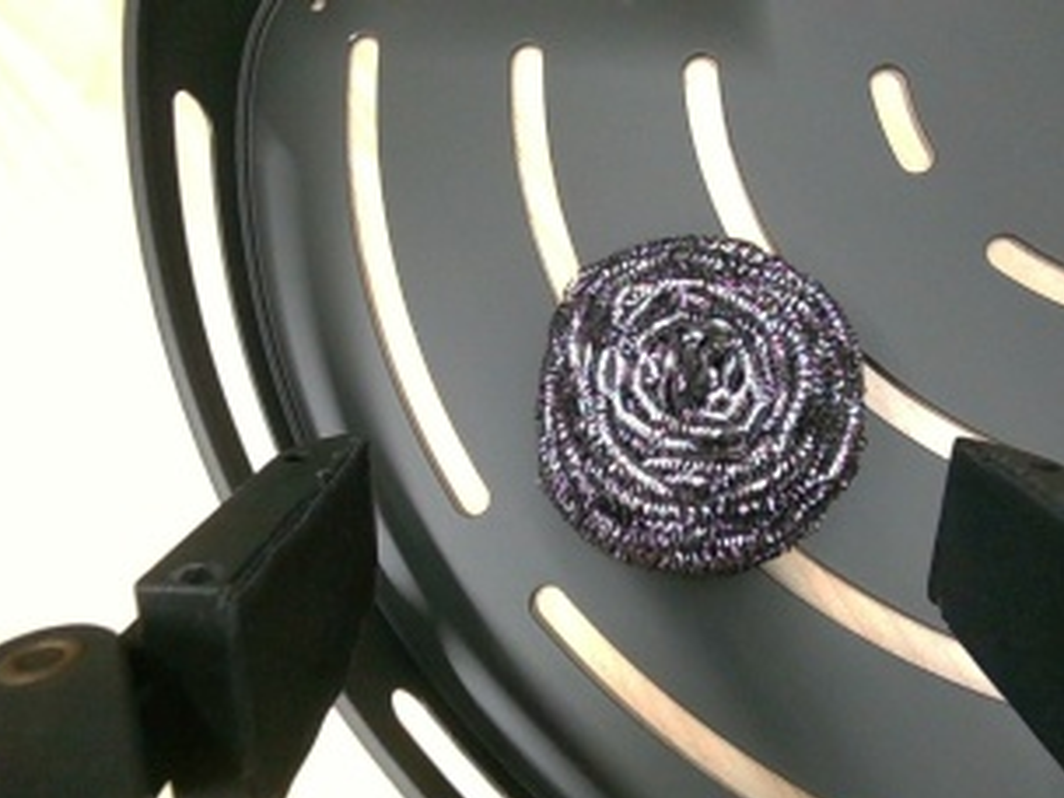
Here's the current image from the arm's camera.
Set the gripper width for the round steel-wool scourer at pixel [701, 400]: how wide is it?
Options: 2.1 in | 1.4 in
2.1 in
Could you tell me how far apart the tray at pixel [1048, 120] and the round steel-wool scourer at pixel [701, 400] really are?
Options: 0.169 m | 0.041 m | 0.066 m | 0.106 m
0.106 m
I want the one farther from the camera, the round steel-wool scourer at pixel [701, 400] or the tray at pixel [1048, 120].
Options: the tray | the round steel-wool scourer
the tray
